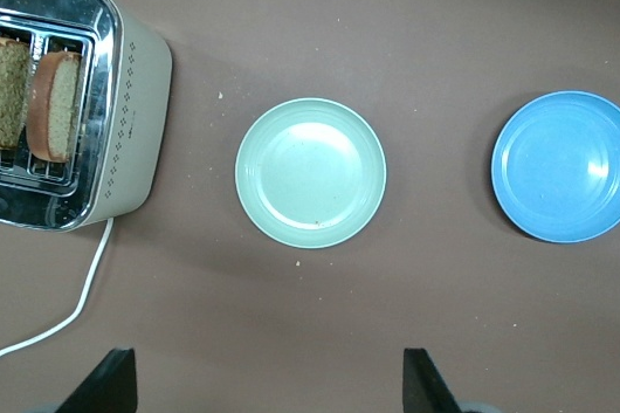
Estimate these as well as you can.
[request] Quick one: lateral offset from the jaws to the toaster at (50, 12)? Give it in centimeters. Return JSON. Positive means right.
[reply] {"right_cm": -23.1}
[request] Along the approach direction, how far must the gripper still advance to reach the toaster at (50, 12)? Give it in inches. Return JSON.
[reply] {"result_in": 11.4}
